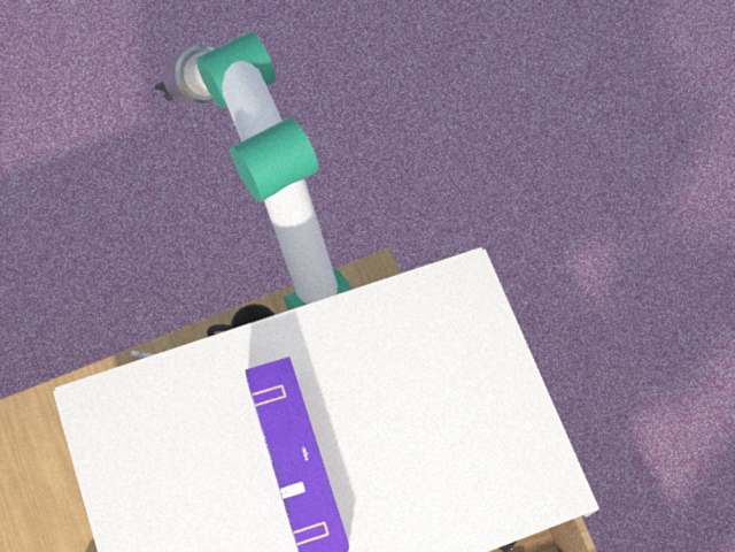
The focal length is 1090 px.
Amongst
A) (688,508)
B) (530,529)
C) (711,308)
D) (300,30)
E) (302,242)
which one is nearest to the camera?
(530,529)

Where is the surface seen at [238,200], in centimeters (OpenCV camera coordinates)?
(-30.6, -17.8, 258.1)

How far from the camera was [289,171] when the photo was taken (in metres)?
1.230

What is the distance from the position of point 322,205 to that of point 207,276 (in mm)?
322

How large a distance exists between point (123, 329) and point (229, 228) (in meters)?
0.339

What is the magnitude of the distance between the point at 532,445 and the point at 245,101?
0.525 metres

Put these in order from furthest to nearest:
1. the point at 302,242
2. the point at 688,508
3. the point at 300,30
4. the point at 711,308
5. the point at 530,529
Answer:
the point at 300,30, the point at 711,308, the point at 688,508, the point at 302,242, the point at 530,529

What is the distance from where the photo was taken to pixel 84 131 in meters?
2.624

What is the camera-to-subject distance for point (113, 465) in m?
1.083

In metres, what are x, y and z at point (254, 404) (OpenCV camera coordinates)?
(-0.113, 0.128, 1.086)

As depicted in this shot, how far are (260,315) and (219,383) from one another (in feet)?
1.457

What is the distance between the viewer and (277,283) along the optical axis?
2511 mm

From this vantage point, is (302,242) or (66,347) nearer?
(302,242)

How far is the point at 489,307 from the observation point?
3.826 ft

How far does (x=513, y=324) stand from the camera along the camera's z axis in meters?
1.160

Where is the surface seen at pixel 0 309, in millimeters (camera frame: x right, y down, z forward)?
(-826, 76, 2451)

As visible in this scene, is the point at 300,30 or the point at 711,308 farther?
the point at 300,30

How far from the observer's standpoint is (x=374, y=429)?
1111 millimetres

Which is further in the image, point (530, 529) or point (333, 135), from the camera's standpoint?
point (333, 135)

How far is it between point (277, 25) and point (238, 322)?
1402mm

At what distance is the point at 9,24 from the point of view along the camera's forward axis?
2.720 meters

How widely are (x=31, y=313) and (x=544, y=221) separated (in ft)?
3.970

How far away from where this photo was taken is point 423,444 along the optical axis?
1.108m
